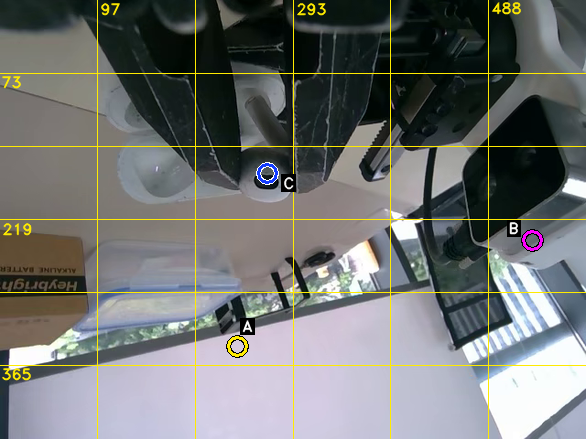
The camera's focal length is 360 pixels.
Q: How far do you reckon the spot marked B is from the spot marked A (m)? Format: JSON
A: {"estimate_m": 0.792}
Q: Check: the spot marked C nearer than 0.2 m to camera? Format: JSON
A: {"estimate": true}
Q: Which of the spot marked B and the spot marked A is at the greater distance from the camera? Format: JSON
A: {"estimate": "spot marked A"}
